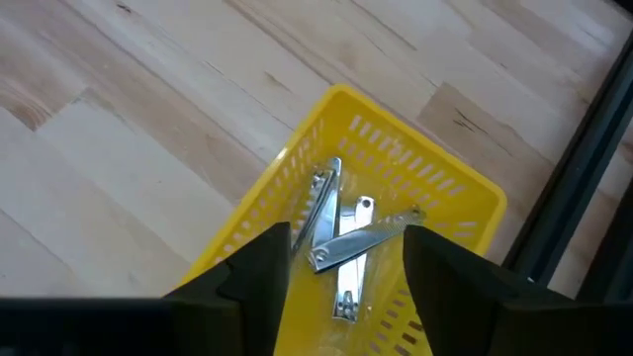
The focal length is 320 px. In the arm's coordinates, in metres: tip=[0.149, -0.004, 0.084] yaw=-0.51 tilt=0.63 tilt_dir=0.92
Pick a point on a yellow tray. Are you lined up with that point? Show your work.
Yellow tray: pixel (401, 171)
Spot straight below the gripper: (318, 247)
Offset right in the picture ≈ 0.049 m
Offset up in the picture ≈ 0.046 m
Picture right, in the arm's axes = (cos(yaw), sin(yaw)) = (cos(-0.51), sin(-0.51)) = (0.873, -0.488)
Picture up, in the arm's axes = (-sin(yaw), cos(yaw)) = (0.488, 0.873)
Move = offset right · picture right + offset up · picture up = 0.049 · (0.873, -0.488) + 0.046 · (0.488, 0.873) = (0.065, 0.016) m
Goal = tip + move = (0.149, -0.004) + (0.065, 0.016) = (0.214, 0.012) m
Distance to move = √(0.065² + 0.016²) = 0.067 m
Lined up (within 0.02 m)? 0.067 ≥ 0.02, so no
